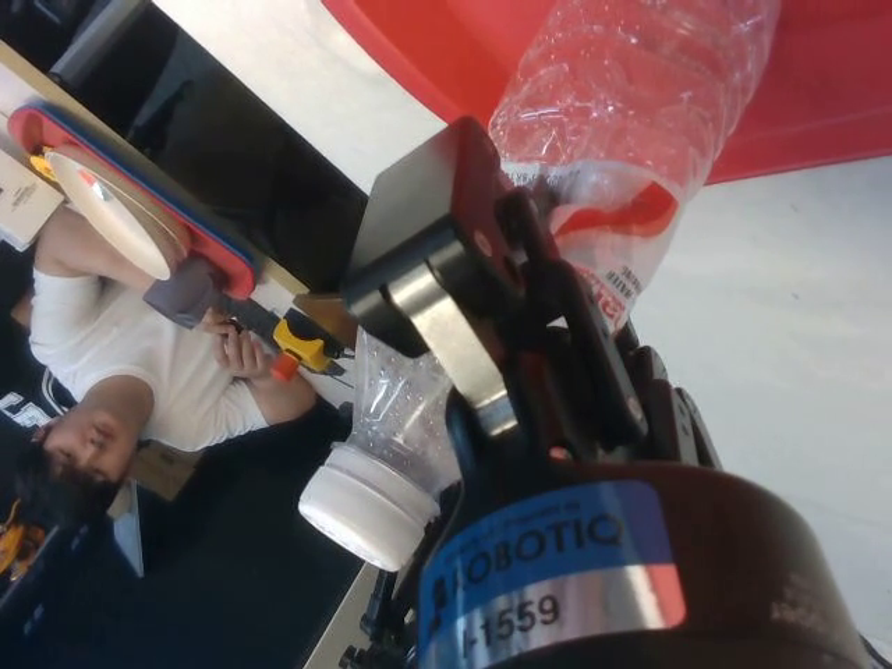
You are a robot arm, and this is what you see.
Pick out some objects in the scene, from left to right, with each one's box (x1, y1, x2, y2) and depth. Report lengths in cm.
red plastic tray: [8, 106, 255, 298]; 116.4 cm
beige oval plate: [46, 145, 190, 280]; 121.6 cm
red plastic tray: [323, 0, 892, 181]; 30.7 cm

